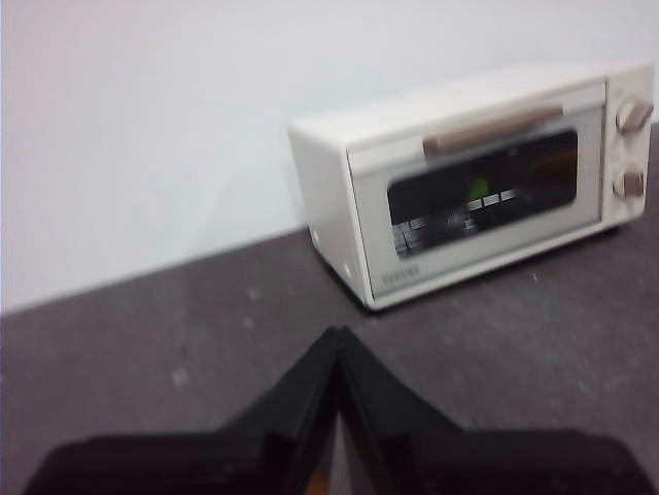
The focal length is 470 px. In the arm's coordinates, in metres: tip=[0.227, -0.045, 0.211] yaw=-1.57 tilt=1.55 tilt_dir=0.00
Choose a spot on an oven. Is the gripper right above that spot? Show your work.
Oven: pixel (474, 186)
Spot straight below the gripper: below the picture
Offset right in the picture ≈ 0.130 m
Offset up in the picture ≈ 0.365 m
Picture right, in the arm's axes = (cos(yaw), sin(yaw)) = (cos(-1.57), sin(-1.57)) = (0.001, -1.000)
Picture up, in the arm's axes = (-sin(yaw), cos(yaw)) = (1.000, 0.001)
Move = offset right × picture right + offset up × picture up = 0.130 × (0.001, -1.000) + 0.365 × (1.000, 0.001) = (0.365, -0.130) m
Goal = tip + move = (0.227, -0.045) + (0.365, -0.130) = (0.592, -0.175) m
Length of the move = √(0.365² + (-0.130)²) = 0.387 m
Lined up (within 0.02 m)? 0.387 ≥ 0.02, so no
